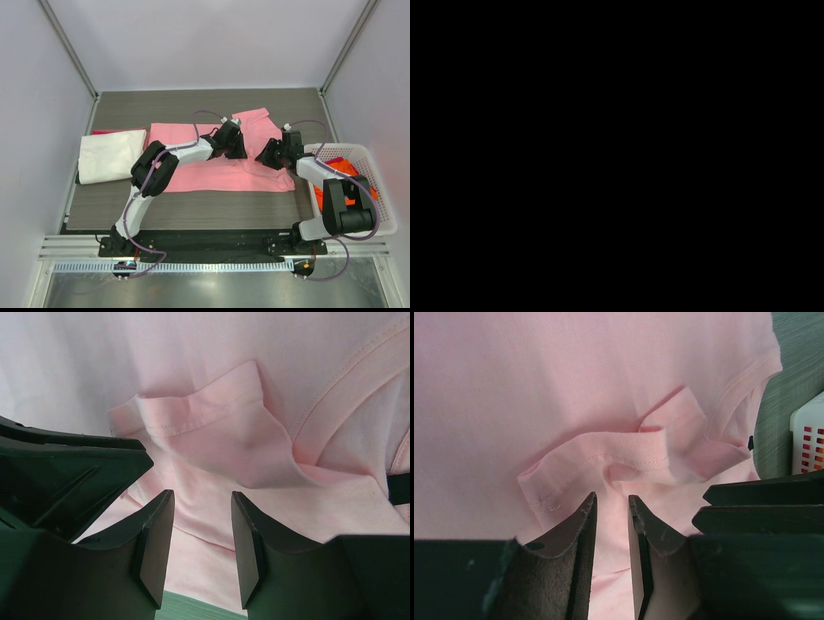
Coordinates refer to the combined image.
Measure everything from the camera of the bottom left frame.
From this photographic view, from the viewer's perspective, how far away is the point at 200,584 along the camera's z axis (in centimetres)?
22.1

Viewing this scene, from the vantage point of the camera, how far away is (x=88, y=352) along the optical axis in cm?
21.4

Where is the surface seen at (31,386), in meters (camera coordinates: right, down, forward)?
(-0.194, -0.088, 0.276)

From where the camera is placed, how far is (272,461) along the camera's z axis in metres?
0.146

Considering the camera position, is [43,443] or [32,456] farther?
[43,443]

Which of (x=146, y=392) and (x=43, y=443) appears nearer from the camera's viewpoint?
(x=43, y=443)

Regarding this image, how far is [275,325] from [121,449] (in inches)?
4.56

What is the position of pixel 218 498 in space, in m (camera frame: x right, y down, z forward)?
(0.009, 0.024, 0.184)

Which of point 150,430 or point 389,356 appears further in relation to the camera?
point 150,430

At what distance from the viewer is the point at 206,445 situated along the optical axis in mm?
170

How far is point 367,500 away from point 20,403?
36.4cm

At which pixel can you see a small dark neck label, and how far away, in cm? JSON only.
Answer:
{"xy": [398, 487], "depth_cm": 12.1}

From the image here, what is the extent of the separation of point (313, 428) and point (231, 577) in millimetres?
130

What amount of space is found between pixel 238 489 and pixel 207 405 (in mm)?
61

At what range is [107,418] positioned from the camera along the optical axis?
22.3 centimetres

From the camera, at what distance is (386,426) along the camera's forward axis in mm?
120

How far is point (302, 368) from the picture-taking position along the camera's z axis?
0.433 ft

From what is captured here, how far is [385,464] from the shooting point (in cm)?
12.5
